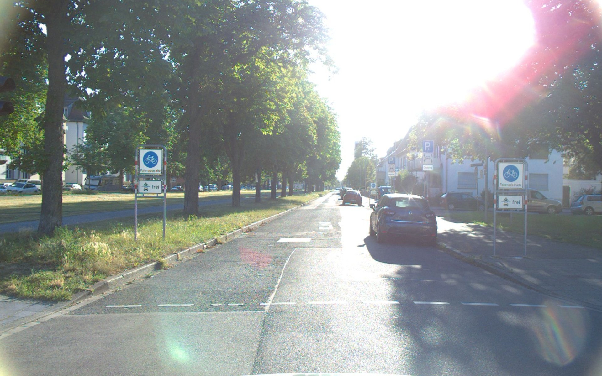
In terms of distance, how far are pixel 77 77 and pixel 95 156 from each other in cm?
5441

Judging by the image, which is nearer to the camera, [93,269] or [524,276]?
[93,269]

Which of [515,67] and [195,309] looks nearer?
[195,309]

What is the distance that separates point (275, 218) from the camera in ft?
94.6

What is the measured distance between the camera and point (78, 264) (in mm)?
9215

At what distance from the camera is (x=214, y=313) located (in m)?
6.85

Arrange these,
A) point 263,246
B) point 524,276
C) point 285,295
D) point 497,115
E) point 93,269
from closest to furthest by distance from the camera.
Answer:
1. point 285,295
2. point 93,269
3. point 524,276
4. point 263,246
5. point 497,115

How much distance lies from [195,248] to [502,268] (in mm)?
7515

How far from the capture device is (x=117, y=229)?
17.6m

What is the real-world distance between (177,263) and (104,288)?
11.0 ft

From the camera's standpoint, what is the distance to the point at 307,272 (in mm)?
9963

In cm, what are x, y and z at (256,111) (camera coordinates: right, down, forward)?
(-277, -388, 2795)

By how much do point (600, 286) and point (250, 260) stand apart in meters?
7.20

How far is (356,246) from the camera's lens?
14551 mm

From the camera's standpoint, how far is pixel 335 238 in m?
17.4

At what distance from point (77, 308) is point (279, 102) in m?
26.0

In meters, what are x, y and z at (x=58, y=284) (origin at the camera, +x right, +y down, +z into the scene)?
(-3.87, 1.48, 7.93)

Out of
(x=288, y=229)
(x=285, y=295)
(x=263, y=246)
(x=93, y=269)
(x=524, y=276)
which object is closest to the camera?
(x=285, y=295)

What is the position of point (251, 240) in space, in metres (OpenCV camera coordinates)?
(-1.85, 1.80, 17.16)

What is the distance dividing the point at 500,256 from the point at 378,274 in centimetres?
434

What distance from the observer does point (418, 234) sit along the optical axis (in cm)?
1451

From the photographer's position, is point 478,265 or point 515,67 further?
point 515,67

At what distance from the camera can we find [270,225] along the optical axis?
24.9m
